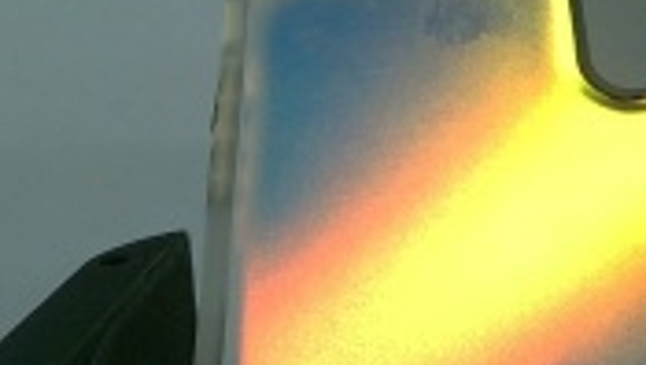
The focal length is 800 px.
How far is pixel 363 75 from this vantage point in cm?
10.2

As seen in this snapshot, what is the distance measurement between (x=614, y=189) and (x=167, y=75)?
224 millimetres

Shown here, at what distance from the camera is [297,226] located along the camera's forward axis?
9.2 cm

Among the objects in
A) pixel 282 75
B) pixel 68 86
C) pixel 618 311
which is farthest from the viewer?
pixel 68 86

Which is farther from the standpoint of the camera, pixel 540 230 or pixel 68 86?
pixel 68 86

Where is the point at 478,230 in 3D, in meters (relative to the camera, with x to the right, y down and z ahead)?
(0.017, 0.005, 0.088)

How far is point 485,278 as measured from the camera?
0.085 meters

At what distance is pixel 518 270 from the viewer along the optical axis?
8.5 centimetres

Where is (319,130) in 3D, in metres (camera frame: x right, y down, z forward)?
(0.000, -0.006, 0.098)

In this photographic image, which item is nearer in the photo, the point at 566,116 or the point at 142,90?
the point at 566,116

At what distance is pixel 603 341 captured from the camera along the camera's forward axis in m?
0.080

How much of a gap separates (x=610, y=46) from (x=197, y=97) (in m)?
0.204

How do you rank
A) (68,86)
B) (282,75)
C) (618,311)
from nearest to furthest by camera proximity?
(618,311)
(282,75)
(68,86)

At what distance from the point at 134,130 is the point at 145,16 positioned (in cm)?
7.1

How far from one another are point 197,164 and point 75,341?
0.623 feet

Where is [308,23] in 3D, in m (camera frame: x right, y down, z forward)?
(-0.002, -0.020, 0.107)

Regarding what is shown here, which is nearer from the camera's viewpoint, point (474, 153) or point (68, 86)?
point (474, 153)

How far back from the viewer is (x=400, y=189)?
9.2 cm

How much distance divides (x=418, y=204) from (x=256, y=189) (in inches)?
0.74

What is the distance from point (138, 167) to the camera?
0.819 ft

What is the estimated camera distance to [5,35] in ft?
0.909

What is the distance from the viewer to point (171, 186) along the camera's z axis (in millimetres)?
249
